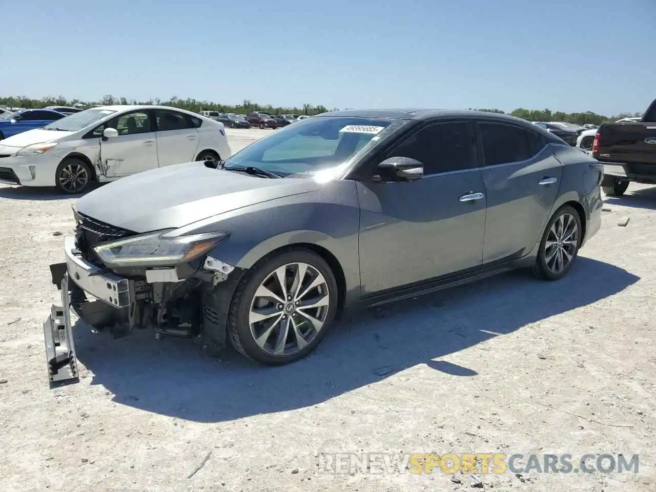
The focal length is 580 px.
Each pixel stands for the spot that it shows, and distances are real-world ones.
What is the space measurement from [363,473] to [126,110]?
9.15m

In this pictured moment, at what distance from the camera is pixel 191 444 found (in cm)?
292

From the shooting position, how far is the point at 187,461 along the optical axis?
2781mm

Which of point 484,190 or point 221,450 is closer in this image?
point 221,450

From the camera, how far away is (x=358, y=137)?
14.5ft

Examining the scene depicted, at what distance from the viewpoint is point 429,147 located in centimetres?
454

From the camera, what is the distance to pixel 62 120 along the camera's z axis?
34.9 ft

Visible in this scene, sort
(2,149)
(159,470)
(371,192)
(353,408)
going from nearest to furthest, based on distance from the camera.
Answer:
1. (159,470)
2. (353,408)
3. (371,192)
4. (2,149)

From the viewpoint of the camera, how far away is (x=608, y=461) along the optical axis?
2902 millimetres

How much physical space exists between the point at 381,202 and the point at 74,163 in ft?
24.3

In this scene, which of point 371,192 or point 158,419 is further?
point 371,192

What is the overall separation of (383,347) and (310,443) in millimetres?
1294

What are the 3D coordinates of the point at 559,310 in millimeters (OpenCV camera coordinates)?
(1993, 554, 4988)

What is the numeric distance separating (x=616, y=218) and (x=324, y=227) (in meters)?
6.85

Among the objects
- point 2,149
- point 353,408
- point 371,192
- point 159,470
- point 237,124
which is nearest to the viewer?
point 159,470

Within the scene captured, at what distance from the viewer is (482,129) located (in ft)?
16.3

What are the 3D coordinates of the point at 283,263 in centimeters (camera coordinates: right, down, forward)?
(-28, 11, 361)

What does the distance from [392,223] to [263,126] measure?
174 feet

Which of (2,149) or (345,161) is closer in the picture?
(345,161)

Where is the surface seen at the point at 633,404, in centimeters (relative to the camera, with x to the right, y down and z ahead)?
(183, 94, 346)

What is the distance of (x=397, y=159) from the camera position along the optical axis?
4.08 metres

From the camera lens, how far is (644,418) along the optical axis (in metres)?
3.29

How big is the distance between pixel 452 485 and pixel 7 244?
584 centimetres
